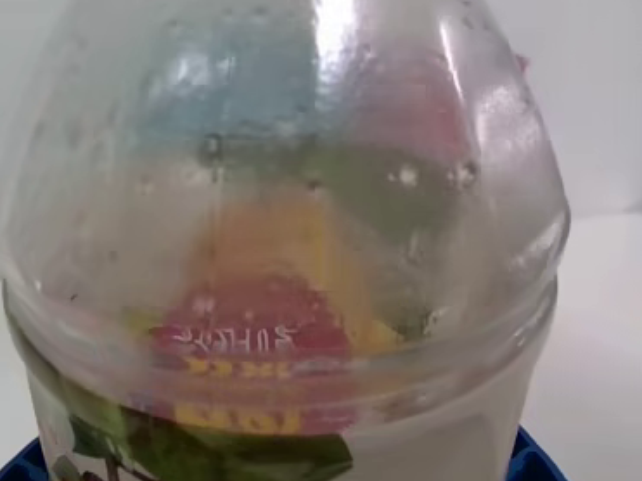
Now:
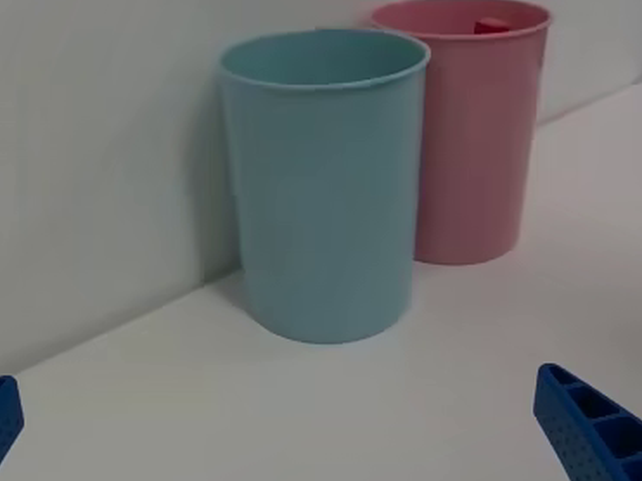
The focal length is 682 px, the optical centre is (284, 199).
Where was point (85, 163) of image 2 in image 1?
out of view
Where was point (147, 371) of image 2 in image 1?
out of view
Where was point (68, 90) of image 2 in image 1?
out of view
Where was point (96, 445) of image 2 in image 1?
out of view
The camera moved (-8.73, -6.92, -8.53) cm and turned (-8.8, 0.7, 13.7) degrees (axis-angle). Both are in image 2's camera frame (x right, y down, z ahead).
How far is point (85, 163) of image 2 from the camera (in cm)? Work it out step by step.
Same point in image 1: out of view, so can't triangulate
Depth by eye ≈ 53.7 cm
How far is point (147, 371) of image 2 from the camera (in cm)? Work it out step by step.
Same point in image 1: out of view, so can't triangulate
Depth by eye ≈ 54.6 cm
